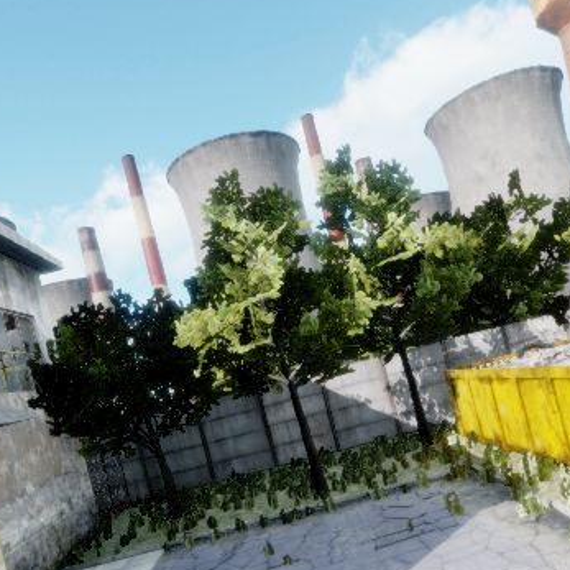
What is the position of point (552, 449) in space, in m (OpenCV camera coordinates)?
(6.75, 4.19, 12.65)

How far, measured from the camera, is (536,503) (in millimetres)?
9717

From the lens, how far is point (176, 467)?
2269 centimetres

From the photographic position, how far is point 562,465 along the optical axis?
40.8ft

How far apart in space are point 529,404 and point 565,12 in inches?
2630

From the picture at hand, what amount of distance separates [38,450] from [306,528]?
8558 mm

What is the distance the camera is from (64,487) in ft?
53.5

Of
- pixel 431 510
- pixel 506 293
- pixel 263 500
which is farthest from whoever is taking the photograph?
pixel 506 293

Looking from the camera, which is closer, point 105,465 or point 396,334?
point 396,334

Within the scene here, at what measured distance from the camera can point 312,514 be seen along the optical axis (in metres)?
13.7

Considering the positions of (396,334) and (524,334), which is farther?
(524,334)

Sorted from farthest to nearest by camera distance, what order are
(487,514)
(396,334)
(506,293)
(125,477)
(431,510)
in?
(506,293) > (125,477) > (396,334) > (431,510) > (487,514)

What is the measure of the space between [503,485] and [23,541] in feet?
40.9

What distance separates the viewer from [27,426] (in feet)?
49.9

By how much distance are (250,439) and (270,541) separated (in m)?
10.7

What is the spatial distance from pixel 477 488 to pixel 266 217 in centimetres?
977

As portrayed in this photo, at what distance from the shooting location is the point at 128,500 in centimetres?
2226

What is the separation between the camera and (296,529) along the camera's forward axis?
12751 mm

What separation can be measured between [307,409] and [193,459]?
5.65m

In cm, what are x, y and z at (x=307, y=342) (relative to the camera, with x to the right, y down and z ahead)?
(71, 187, 1598)

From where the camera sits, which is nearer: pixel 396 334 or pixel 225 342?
pixel 225 342

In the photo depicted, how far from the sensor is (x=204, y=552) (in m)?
12.5

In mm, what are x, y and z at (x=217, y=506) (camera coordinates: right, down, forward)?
(-2388, 7921, 17608)
